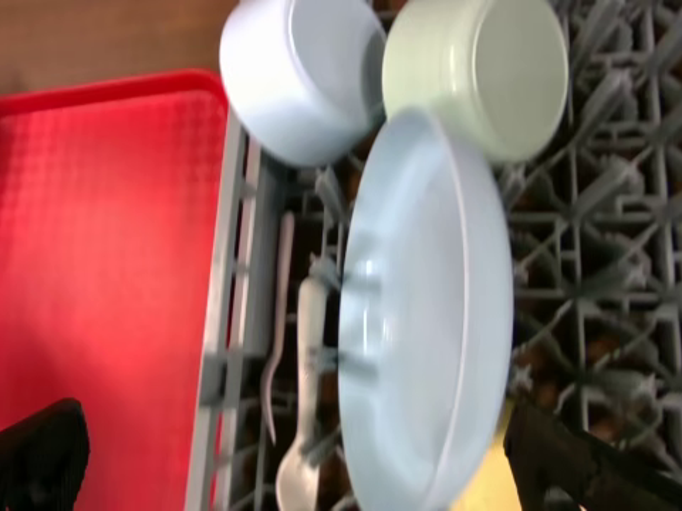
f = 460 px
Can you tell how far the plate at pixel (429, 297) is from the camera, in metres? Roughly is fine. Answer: 0.24
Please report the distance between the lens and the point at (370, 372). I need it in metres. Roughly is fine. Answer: 0.28
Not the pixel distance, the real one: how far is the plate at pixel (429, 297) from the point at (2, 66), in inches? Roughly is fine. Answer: 20
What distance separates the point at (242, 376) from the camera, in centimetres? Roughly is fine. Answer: 29
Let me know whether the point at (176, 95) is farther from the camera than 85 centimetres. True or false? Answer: False.
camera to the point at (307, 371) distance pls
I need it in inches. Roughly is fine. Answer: 12
